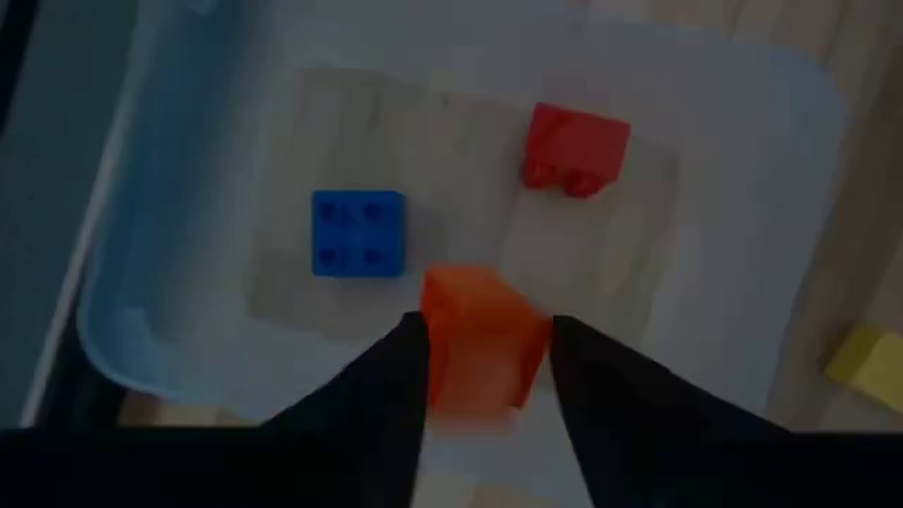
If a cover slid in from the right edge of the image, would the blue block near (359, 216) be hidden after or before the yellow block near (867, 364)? after
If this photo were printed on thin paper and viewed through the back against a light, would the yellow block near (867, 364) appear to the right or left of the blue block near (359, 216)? left
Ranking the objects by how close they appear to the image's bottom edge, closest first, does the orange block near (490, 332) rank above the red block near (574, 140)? yes
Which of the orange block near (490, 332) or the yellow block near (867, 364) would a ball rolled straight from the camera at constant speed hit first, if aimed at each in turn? the orange block
